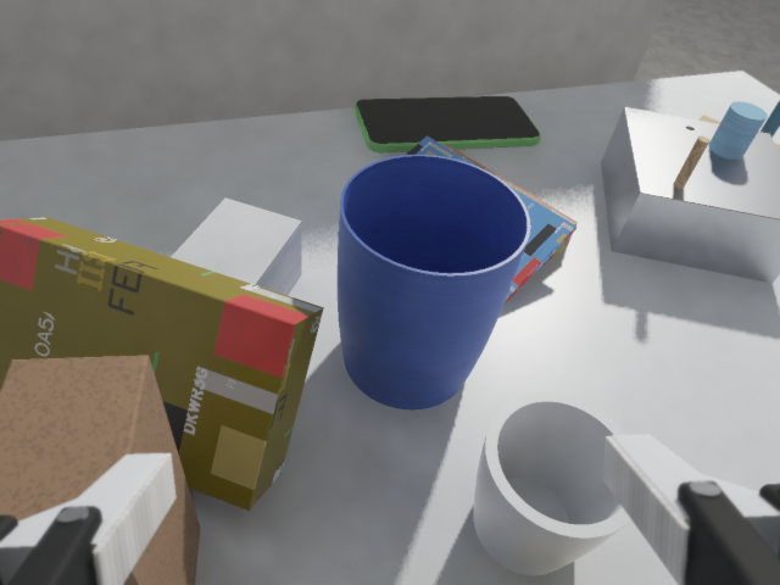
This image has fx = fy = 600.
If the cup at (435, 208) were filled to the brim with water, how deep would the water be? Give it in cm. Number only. 9.7
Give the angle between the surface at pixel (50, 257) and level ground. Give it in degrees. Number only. 56
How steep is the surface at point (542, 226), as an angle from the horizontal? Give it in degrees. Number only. 19
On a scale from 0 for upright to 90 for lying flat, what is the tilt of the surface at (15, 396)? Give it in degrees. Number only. 90
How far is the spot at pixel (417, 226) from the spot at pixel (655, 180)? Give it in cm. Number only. 18.2
